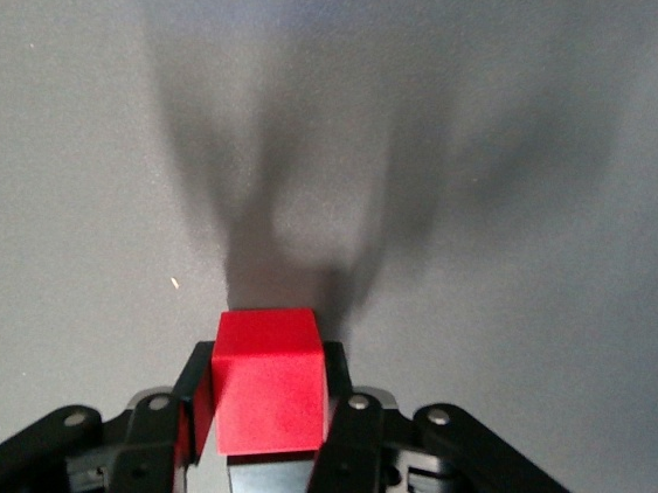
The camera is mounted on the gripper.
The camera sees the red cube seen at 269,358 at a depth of 13.9 centimeters.
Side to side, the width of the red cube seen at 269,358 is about 3.5 centimeters.
